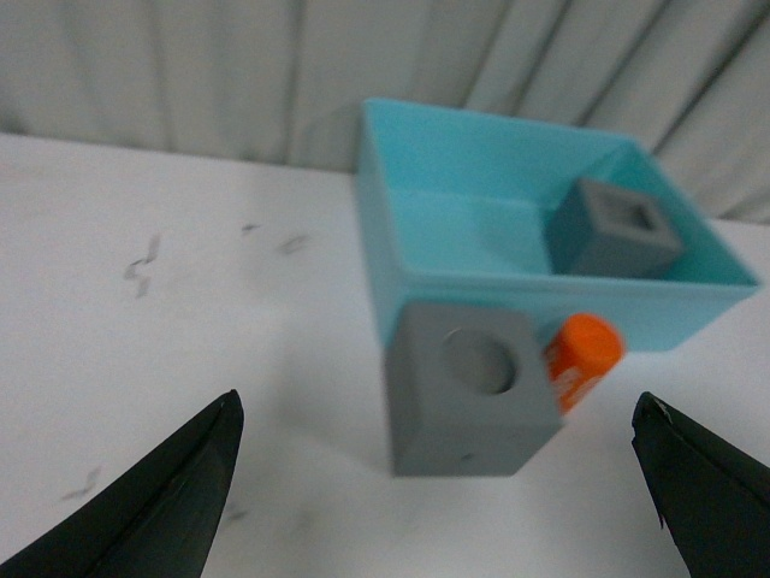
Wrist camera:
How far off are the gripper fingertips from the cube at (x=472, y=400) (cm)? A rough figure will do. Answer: roughly 19 centimeters
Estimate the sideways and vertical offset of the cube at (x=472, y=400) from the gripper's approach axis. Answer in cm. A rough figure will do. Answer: 4 centimeters to the right, then 13 centimeters down
